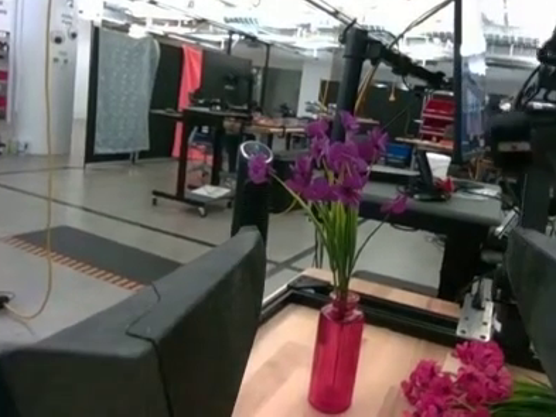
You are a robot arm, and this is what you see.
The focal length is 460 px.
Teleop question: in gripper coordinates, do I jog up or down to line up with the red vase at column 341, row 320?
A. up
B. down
B.
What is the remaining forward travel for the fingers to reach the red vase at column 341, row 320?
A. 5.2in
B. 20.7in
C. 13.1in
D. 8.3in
C.
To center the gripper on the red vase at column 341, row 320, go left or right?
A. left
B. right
A.
